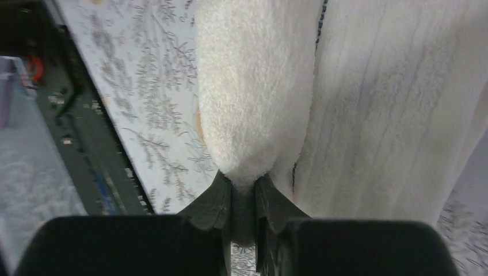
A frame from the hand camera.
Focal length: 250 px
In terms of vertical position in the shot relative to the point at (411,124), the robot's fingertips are further down.
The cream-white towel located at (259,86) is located 59 millimetres from the end effector's fingertips.
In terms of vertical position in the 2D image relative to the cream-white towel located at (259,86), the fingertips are further down.
